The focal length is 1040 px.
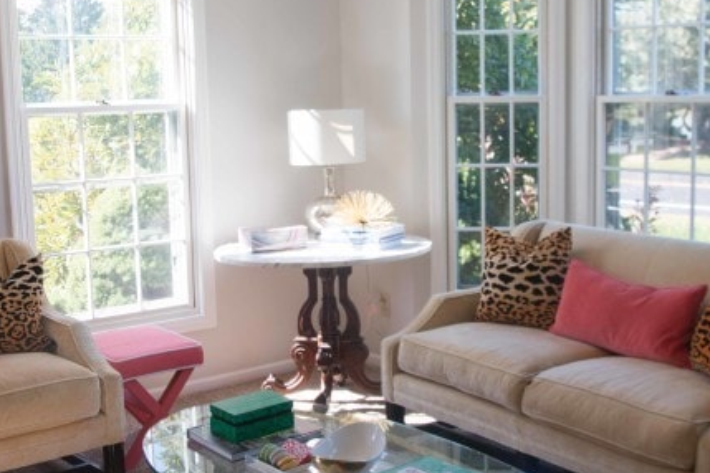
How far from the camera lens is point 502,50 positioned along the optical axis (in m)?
5.07

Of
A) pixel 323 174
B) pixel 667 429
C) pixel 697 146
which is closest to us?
pixel 667 429

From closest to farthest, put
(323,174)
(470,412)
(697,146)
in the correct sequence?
(470,412) → (697,146) → (323,174)

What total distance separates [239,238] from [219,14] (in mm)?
1101

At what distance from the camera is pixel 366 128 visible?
5.41 metres

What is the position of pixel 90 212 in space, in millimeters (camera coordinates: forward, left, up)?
(4821, 1225, 111)

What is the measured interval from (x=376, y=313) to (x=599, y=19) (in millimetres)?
1858

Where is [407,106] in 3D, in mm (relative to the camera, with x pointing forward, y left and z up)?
(5157, -262, 643)

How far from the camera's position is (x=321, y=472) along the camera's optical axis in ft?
9.28

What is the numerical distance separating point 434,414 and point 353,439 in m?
1.09

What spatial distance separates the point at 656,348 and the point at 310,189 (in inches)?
93.5

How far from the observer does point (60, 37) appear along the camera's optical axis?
466cm

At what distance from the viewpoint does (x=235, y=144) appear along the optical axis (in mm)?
5168

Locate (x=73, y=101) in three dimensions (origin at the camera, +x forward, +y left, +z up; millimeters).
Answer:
(4736, 1280, 614)

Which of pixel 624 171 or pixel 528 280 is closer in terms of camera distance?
pixel 528 280

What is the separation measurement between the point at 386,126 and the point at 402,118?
135 mm

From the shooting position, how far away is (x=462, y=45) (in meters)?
5.11

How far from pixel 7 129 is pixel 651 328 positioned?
2.78 meters

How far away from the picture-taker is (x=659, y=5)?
4.67 meters

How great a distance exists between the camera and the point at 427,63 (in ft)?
16.8

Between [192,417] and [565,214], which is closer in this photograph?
[192,417]

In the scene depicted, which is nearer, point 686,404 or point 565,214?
point 686,404

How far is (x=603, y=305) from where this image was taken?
3.79 m
